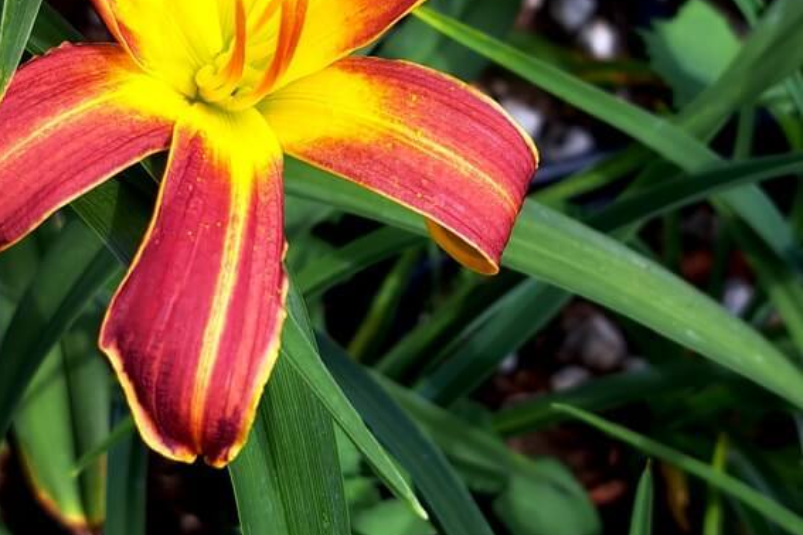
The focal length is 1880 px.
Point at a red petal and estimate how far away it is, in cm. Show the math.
Pixel: (206, 289)
Opposite edges: (177, 459), (231, 113)
Span in pixels = sqrt((231 - 177)^2 + (459 - 113)^2) = 350 px
Real span ≈ 5.4 cm
Distance from the camera = focal length * real span / span in pixels = 1880 * 5.4 / 350 = 29.0 cm
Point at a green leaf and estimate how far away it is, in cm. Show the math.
Pixel: (626, 122)
Opposite edges: (419, 9), (796, 244)
Span in pixels = sqrt((796 - 419)^2 + (244 - 9)^2) = 444 px
Real span ≈ 9.4 cm
Distance from the camera = focal length * real span / span in pixels = 1880 * 9.4 / 444 = 39.8 cm
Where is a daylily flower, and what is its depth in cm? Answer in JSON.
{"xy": [230, 30], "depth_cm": 34.3}
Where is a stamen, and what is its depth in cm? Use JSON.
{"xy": [235, 61], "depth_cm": 31.8}
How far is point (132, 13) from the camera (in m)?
0.327
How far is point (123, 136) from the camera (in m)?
0.308
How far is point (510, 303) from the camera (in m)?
0.435
